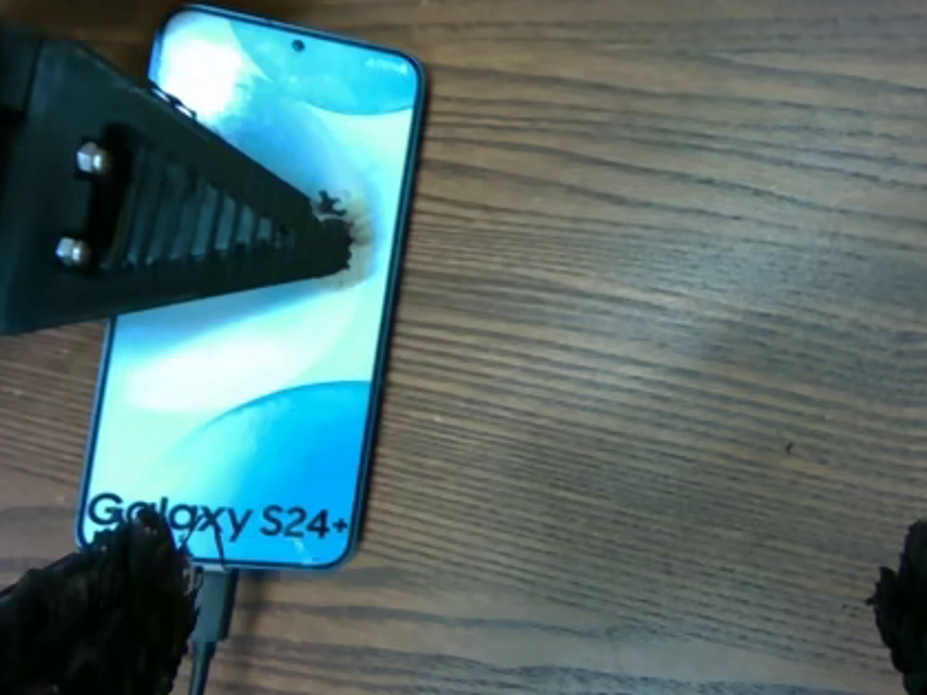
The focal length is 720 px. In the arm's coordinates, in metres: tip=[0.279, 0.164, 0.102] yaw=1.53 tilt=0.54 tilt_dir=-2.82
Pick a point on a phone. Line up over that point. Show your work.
Phone: at (242, 372)
Going straight down, the gripper lands at: (636, 444)
Gap right in the picture ≈ -0.117 m
Gap up in the picture ≈ 0.019 m
Picture right, in the arm's axes = (cos(yaw), sin(yaw)) = (cos(1.53), sin(1.53)) = (0.041, 0.999)
Picture up, in the arm's axes = (-sin(yaw), cos(yaw)) = (-0.999, 0.041)
Move = gap right × picture right + gap up × picture up = -0.117 × (0.041, 0.999) + 0.019 × (-0.999, 0.041) = (-0.024, -0.116) m
Target = tip + move = (0.279, 0.164) + (-0.024, -0.116) = (0.255, 0.048) m
Length of the move = √((-0.024)² + (-0.116)²) = 0.118 m
Lined up to begin with (within 0.02 m)? 0.118 ≥ 0.02, so no
